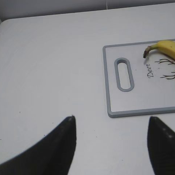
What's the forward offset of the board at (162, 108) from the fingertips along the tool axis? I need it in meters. 0.231 meters
